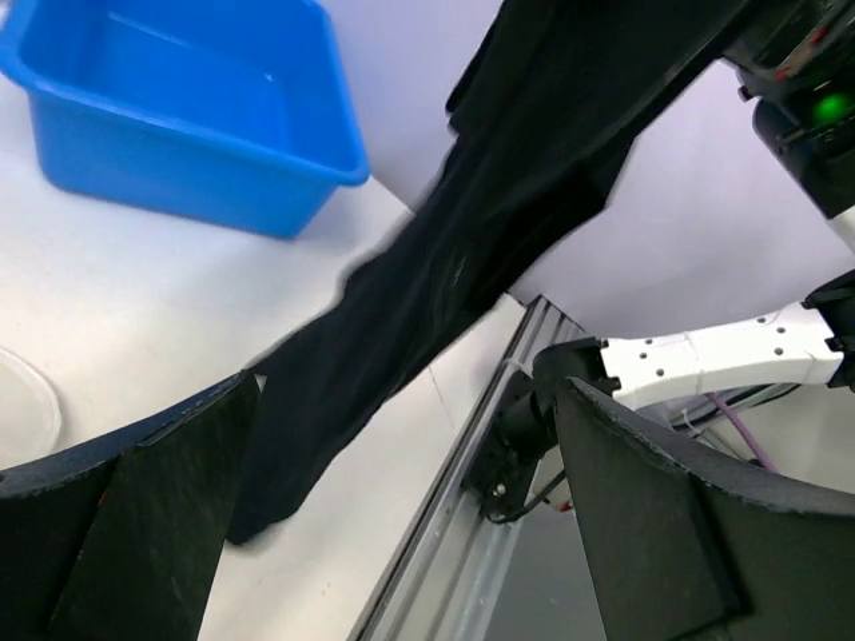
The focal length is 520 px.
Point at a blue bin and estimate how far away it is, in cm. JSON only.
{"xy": [206, 110], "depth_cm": 65.9}
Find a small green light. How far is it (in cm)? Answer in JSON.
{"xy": [823, 116], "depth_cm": 27.7}
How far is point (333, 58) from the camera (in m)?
0.651
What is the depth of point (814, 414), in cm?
83.3
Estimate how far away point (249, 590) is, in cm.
37.2
